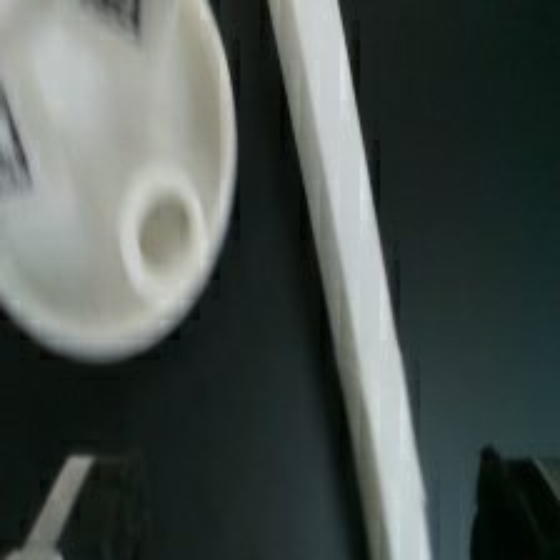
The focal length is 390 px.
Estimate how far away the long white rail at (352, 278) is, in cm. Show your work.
Actual span ≈ 3.0 cm
Opposite edges: (324, 284), (383, 273)
Span in the image = √((383 − 324)² + (284 − 273)²) = 60 px
Distance = focal length × actual span / span in the image = 390 × 3.0 / 60 = 19.5 cm
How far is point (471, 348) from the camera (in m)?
0.244
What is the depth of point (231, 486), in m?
0.203
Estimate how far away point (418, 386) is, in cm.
23.4
